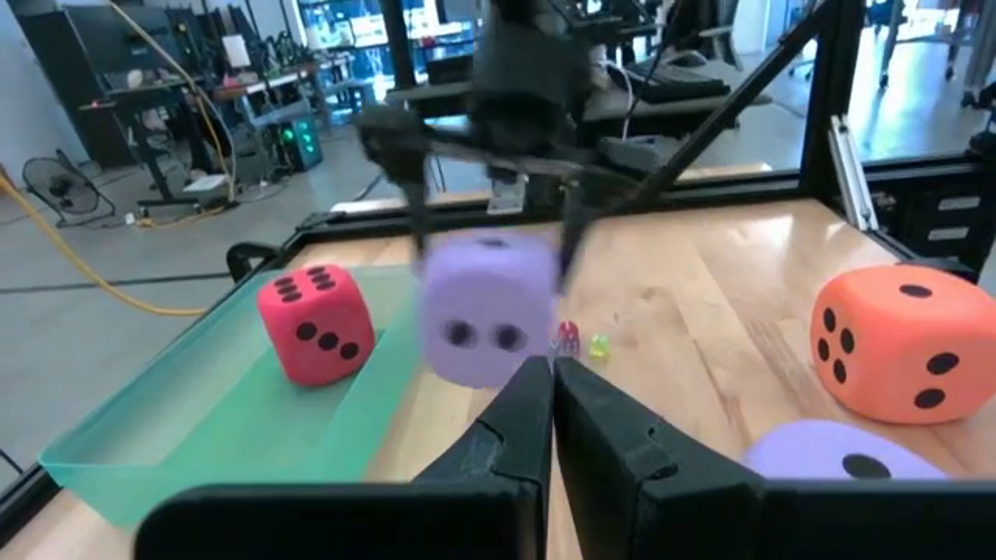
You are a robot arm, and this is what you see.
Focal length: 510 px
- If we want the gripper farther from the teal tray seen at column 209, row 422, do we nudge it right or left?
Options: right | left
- right
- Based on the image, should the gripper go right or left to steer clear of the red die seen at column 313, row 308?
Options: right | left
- right
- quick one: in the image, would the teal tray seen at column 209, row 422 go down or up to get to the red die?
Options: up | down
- up
